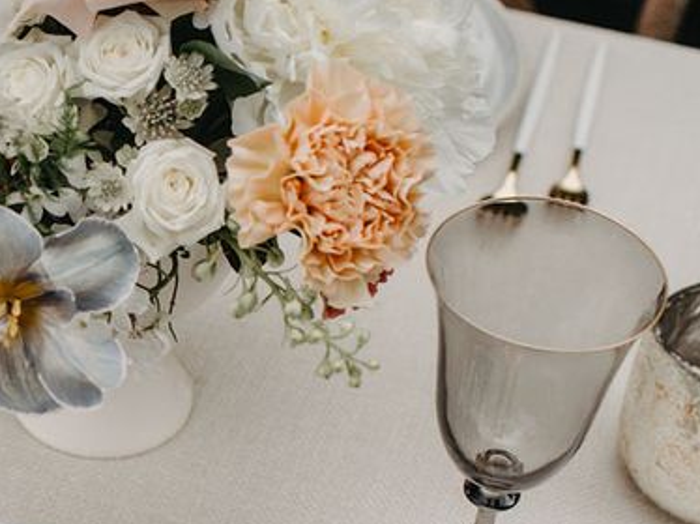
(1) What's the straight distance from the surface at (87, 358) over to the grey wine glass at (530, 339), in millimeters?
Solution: about 194 millimeters
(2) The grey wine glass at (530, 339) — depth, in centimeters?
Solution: about 100.9 centimeters
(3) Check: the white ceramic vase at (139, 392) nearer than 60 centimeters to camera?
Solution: no
